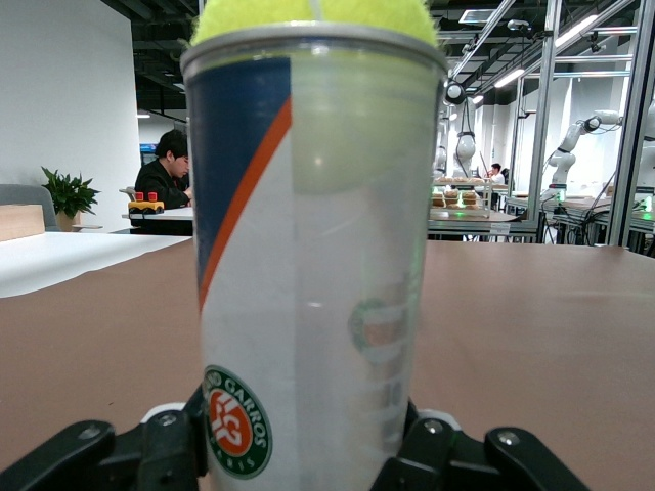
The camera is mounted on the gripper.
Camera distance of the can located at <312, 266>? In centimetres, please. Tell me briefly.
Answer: I'd say 8.4 centimeters.
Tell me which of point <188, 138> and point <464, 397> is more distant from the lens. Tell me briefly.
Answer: Point <464, 397> is farther.
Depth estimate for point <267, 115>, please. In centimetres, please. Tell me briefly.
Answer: Roughly 7.8 centimeters.
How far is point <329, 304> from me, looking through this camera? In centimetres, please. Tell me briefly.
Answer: Maybe 8.6 centimeters.
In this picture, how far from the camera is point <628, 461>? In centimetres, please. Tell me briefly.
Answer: Looks like 25.7 centimeters.
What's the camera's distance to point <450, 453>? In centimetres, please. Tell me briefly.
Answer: Depth: 10.8 centimeters.
